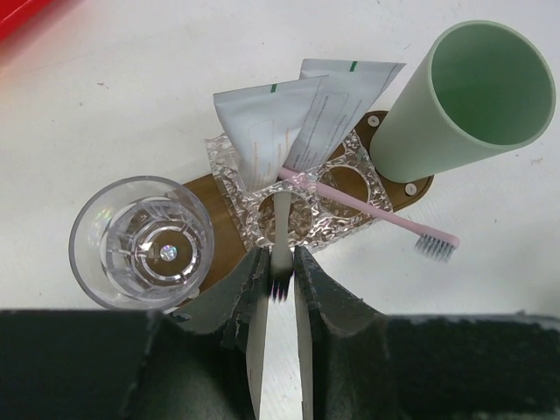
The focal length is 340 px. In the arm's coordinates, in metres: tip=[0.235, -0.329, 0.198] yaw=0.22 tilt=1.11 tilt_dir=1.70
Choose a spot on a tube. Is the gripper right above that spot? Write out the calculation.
Tube: pixel (261, 118)
Where the gripper would land: (280, 255)
Offset right in the picture ≈ -0.011 m
Offset up in the picture ≈ 0.063 m
Picture right, in the arm's axes = (cos(yaw), sin(yaw)) = (cos(0.22), sin(0.22)) = (0.976, 0.218)
Picture up, in the arm's axes = (-sin(yaw), cos(yaw)) = (-0.218, 0.976)
Move = offset right × picture right + offset up × picture up = -0.011 × (0.976, 0.218) + 0.063 × (-0.218, 0.976) = (-0.024, 0.059) m
Goal = tip + move = (0.235, -0.329) + (-0.024, 0.059) = (0.211, -0.270) m
Length of the move = √((-0.024)² + 0.059²) = 0.064 m
Lined up (within 0.02 m)? 0.064 ≥ 0.02, so no
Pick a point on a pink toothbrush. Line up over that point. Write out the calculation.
Pink toothbrush: pixel (436, 244)
Where the gripper would land: (280, 255)
Offset right in the picture ≈ 0.093 m
Offset up in the picture ≈ 0.011 m
Picture right, in the arm's axes = (cos(yaw), sin(yaw)) = (cos(0.22), sin(0.22)) = (0.976, 0.218)
Picture up, in the arm's axes = (-sin(yaw), cos(yaw)) = (-0.218, 0.976)
Move = offset right × picture right + offset up × picture up = 0.093 × (0.976, 0.218) + 0.011 × (-0.218, 0.976) = (0.088, 0.031) m
Goal = tip + move = (0.235, -0.329) + (0.088, 0.031) = (0.323, -0.298) m
Length of the move = √(0.088² + 0.031²) = 0.093 m
Already lined up (within 0.02 m)? 0.093 ≥ 0.02, so no
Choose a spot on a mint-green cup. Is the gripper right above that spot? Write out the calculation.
Mint-green cup: pixel (477, 101)
Where the gripper would land: (280, 255)
Offset right in the picture ≈ 0.164 m
Offset up in the picture ≈ 0.130 m
Picture right, in the arm's axes = (cos(yaw), sin(yaw)) = (cos(0.22), sin(0.22)) = (0.976, 0.218)
Picture up, in the arm's axes = (-sin(yaw), cos(yaw)) = (-0.218, 0.976)
Move = offset right × picture right + offset up × picture up = 0.164 × (0.976, 0.218) + 0.130 × (-0.218, 0.976) = (0.132, 0.163) m
Goal = tip + move = (0.235, -0.329) + (0.132, 0.163) = (0.367, -0.166) m
Length of the move = √(0.132² + 0.163²) = 0.210 m
Lined up (within 0.02 m)? 0.210 ≥ 0.02, so no
